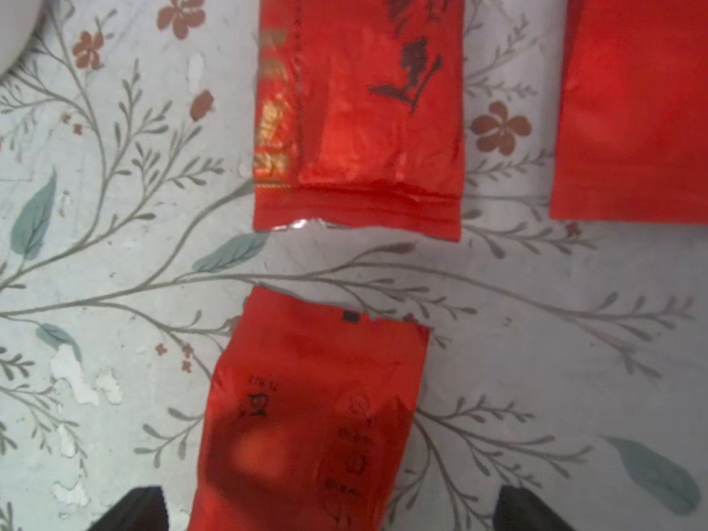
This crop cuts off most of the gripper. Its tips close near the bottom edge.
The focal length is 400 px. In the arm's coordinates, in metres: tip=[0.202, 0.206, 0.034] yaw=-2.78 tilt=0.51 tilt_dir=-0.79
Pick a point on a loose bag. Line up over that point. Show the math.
Loose bag: pixel (306, 462)
Where the gripper would land: (339, 496)
Offset right in the image ~ -0.009 m
Offset up in the image ~ 0.009 m
Image right, in the arm's axes = (cos(yaw), sin(yaw)) = (cos(-2.78), sin(-2.78)) = (-0.935, -0.354)
Image up, in the arm's axes = (-sin(yaw), cos(yaw)) = (0.354, -0.935)
Move = offset right * image right + offset up * image up = -0.009 * (-0.935, -0.354) + 0.009 * (0.354, -0.935) = (0.012, -0.005) m
New position = tip + move = (0.202, 0.206) + (0.012, -0.005) = (0.214, 0.201) m
Length of the move = sqrt(0.012**2 + (-0.005)**2) = 0.013 m
Lined up to begin with (within 0.02 m)? 0.013 < 0.02, so yes
